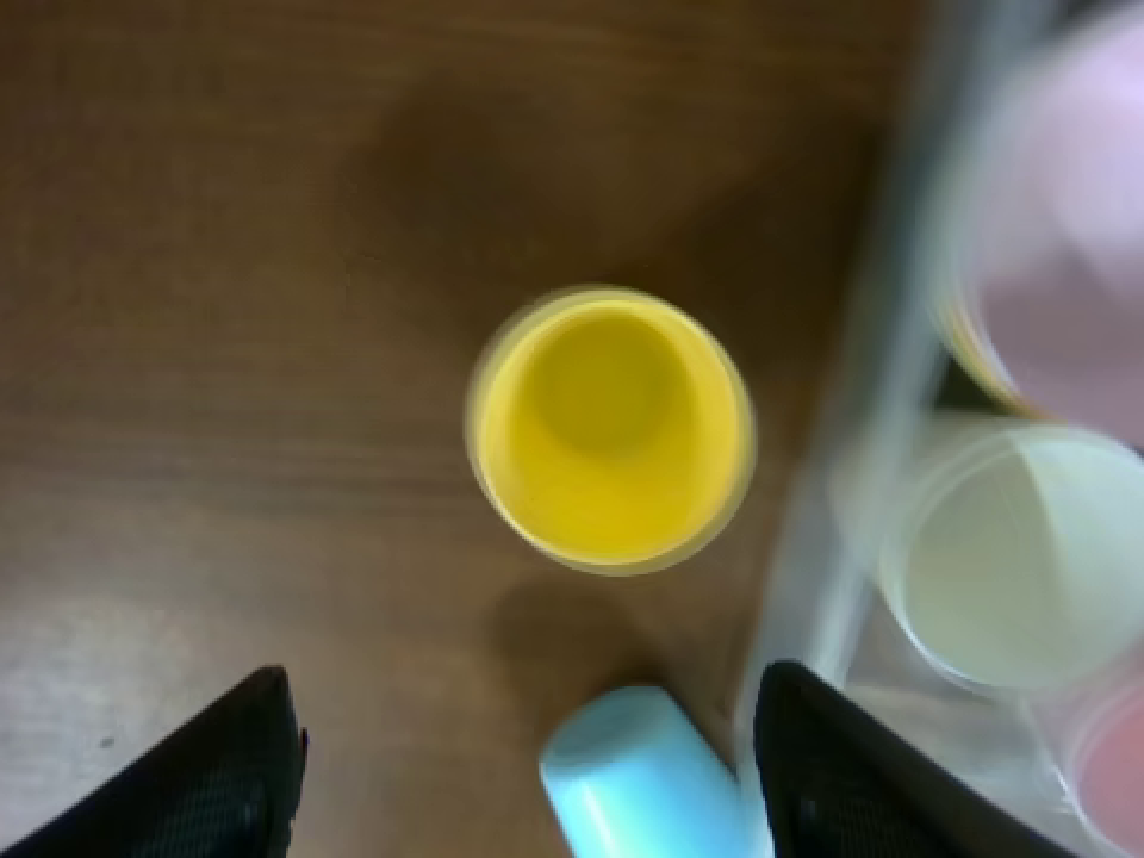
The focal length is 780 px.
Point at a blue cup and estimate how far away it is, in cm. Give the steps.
Position in the image: (642, 790)
Opposite edges: (542, 772), (728, 772)
Size in pixels = 728 - 542 = 186 px
Real size ≈ 7.2 cm
Distance = focal length · real size / size in pixels = 780 · 7.2 / 186 = 30.2 cm
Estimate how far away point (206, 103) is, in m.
0.28
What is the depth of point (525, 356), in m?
0.28
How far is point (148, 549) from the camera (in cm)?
32.4
